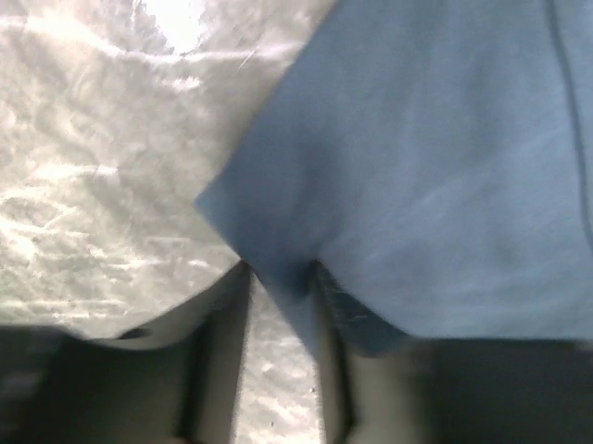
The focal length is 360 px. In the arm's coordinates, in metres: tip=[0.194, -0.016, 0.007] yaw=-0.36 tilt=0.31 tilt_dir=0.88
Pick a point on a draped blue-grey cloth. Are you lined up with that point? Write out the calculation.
Draped blue-grey cloth: pixel (414, 159)
Going straight down, the gripper lands at: (280, 263)
Error right in the picture ≈ 0.048 m
Error up in the picture ≈ 0.047 m
Picture right, in the arm's axes = (cos(yaw), sin(yaw)) = (cos(-0.36), sin(-0.36)) = (0.936, -0.352)
Picture up, in the arm's axes = (-sin(yaw), cos(yaw)) = (0.352, 0.936)
Move = error right × picture right + error up × picture up = 0.048 × (0.936, -0.352) + 0.047 × (0.352, 0.936) = (0.061, 0.027) m
New position = tip + move = (0.194, -0.016) + (0.061, 0.027) = (0.255, 0.011) m
Length of the move = √(0.061² + 0.027²) = 0.067 m
Lined up (within 0.02 m)? 0.067 ≥ 0.02, so no
